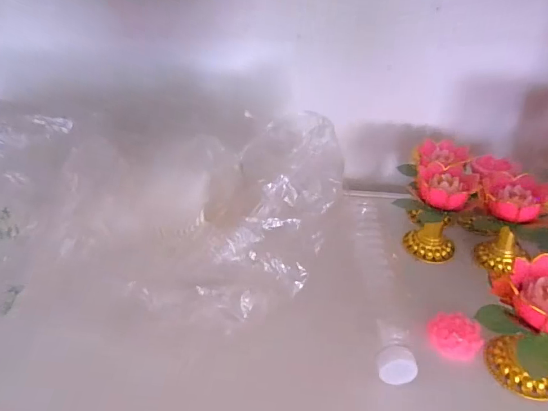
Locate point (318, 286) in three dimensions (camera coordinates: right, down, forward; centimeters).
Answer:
(4.7, 8.5, 39.9)

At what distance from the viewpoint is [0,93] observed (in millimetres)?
705

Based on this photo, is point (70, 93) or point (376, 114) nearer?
point (376, 114)

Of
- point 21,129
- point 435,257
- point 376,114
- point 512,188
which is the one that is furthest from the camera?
point 376,114

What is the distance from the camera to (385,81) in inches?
21.22

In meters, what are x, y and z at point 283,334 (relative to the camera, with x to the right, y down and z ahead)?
(0.010, 0.129, 0.385)

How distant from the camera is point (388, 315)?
38.0 cm

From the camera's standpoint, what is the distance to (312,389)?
0.380 meters

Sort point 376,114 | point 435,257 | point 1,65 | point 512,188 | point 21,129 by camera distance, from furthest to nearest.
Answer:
1. point 1,65
2. point 376,114
3. point 435,257
4. point 512,188
5. point 21,129

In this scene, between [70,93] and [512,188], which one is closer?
[512,188]

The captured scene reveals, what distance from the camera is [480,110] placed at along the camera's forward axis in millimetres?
514

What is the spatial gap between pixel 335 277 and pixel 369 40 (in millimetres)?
329

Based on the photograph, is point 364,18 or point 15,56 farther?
point 15,56

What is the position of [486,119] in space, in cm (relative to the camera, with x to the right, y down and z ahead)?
(29.7, -12.0, 51.5)

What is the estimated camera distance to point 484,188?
41.4 centimetres

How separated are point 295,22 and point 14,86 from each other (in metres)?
0.525

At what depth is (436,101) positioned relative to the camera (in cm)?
53.2

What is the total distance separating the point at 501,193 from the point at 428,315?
6.28 inches

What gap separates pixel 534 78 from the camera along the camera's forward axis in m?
0.474

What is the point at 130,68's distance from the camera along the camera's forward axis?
780mm

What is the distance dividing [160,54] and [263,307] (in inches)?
24.56

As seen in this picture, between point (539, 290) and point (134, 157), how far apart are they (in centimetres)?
37.6

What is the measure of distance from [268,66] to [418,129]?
23.2cm
